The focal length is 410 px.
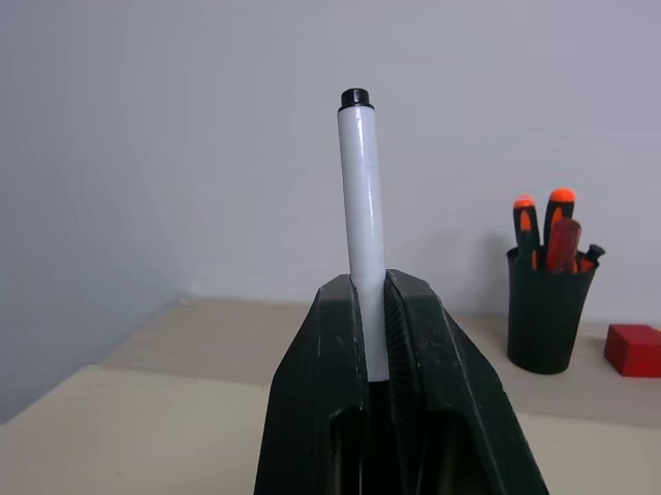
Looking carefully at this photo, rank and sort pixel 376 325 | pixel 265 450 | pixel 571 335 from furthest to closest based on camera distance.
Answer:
pixel 571 335
pixel 376 325
pixel 265 450

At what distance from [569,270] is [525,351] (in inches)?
3.92

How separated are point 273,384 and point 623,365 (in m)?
0.473

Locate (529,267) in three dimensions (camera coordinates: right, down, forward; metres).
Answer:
(0.195, 0.018, 0.398)

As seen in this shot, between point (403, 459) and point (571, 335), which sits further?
point (571, 335)

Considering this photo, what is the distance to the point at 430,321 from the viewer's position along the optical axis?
0.232 ft

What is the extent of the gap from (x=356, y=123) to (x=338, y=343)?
0.054 m

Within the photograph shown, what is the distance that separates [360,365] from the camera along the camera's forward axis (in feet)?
0.208

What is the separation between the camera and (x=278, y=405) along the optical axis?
0.202 feet

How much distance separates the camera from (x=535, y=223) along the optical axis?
1.403 feet

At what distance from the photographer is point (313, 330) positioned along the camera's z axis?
72 mm

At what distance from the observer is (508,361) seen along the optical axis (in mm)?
447

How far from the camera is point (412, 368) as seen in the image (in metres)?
0.062

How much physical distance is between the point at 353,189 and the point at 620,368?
0.456 metres

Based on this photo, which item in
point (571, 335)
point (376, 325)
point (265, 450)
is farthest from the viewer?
point (571, 335)

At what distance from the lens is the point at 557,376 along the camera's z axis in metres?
0.416

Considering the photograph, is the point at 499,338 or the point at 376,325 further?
the point at 499,338

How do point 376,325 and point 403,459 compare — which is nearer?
point 403,459

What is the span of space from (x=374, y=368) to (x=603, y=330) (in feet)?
1.706

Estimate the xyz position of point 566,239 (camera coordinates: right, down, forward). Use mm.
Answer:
(214, -8, 367)

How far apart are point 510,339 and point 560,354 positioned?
4.9cm

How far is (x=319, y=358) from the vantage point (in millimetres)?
65

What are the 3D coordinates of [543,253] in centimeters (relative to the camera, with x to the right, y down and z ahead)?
(20.9, 0.4, 39.7)
